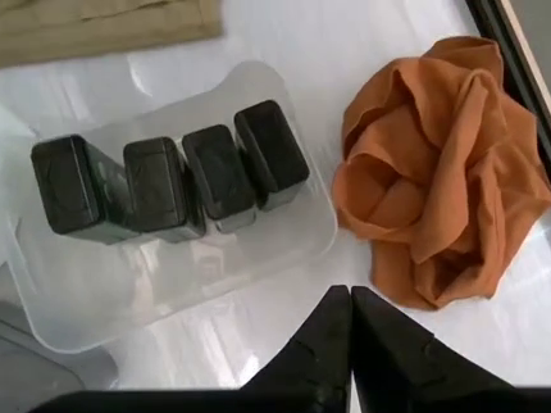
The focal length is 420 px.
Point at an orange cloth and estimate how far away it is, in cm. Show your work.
Pixel: (441, 167)
Endpoints: (407, 56), (469, 297)
Apparent size = √((469 - 407)² + (297 - 56)²) = 249 px
True size ≈ 19.0 cm
Distance from the camera = focal length × true size / apparent size = 420 × 19.0 / 249 = 32.0 cm
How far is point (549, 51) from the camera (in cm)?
139.9
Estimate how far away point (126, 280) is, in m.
0.329
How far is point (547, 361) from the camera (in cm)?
37.4
